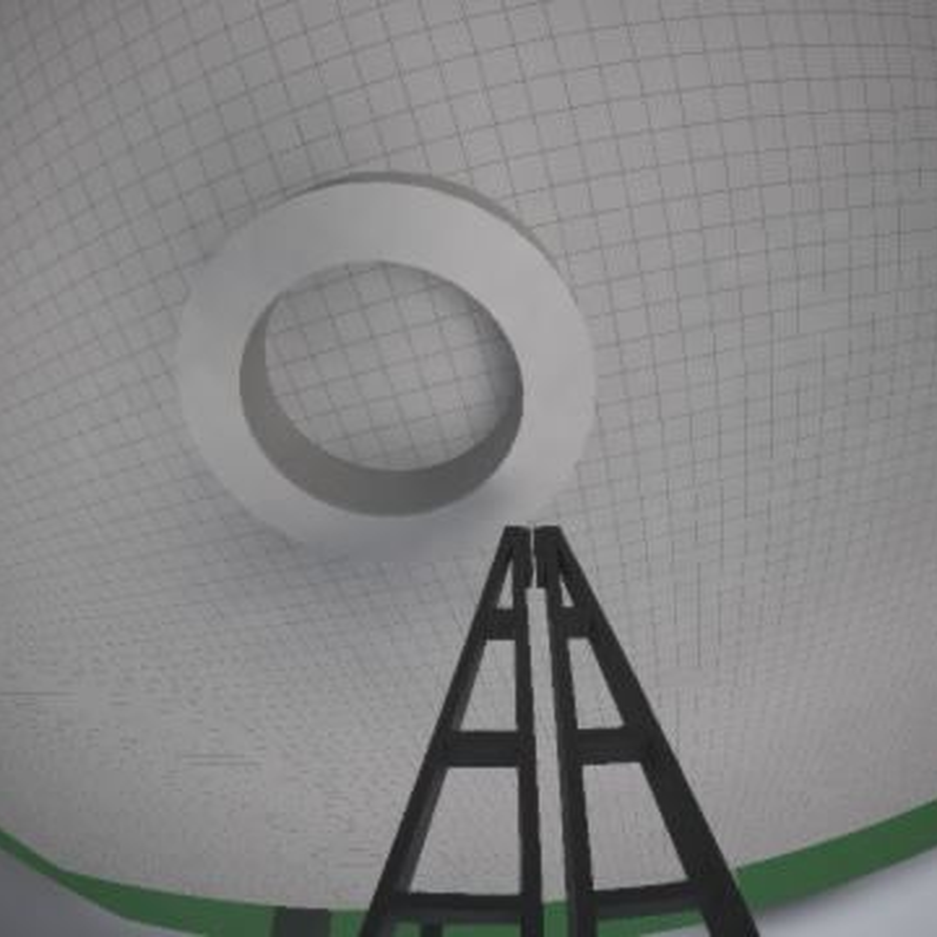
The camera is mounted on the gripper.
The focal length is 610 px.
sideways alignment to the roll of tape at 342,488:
55 millimeters left
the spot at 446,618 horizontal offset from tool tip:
25 millimeters left
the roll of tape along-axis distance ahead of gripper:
40 millimeters
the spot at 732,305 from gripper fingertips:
92 millimeters
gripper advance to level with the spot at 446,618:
54 millimeters
